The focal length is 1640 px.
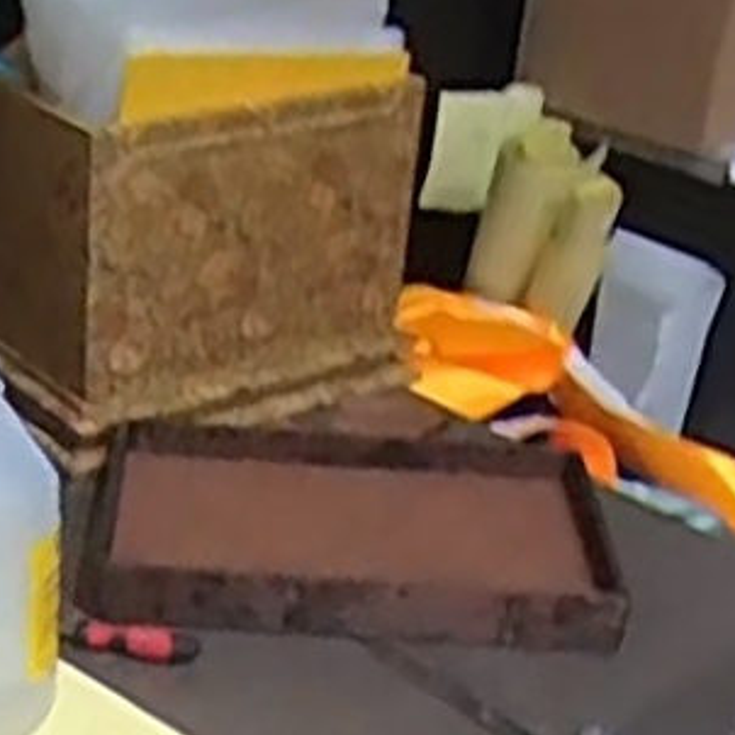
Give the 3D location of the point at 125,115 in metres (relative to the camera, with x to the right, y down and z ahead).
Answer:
(-0.128, -0.133, 0.871)

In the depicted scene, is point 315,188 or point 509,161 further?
point 509,161

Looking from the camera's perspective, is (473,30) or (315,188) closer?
(315,188)

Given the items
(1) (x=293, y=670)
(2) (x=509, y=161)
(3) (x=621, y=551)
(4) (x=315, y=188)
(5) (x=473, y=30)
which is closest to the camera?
(1) (x=293, y=670)

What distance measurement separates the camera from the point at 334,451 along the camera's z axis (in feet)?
3.056

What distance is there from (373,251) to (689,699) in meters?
0.354

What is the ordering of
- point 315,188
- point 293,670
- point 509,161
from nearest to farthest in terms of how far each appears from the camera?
1. point 293,670
2. point 315,188
3. point 509,161

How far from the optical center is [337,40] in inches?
37.44

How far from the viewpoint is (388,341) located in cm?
105.2

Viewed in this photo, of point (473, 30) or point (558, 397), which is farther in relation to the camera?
point (473, 30)

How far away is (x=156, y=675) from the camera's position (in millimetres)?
756

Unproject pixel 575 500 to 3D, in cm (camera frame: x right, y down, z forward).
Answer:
(11.3, 7.3, 91.1)

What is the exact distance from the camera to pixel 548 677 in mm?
810

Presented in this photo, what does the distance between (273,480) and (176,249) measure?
0.468 feet

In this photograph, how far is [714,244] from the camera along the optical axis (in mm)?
1338

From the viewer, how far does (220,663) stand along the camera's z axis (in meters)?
0.775

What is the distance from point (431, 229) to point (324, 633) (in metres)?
0.607

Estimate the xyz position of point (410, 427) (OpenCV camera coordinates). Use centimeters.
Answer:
(2.7, 3.8, 106.1)

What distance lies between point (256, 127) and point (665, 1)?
0.424m

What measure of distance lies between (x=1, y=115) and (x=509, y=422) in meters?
0.519

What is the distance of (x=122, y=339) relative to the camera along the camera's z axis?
91.9cm

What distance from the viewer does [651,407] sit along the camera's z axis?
1.398 meters

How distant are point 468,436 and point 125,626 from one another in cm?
26.6
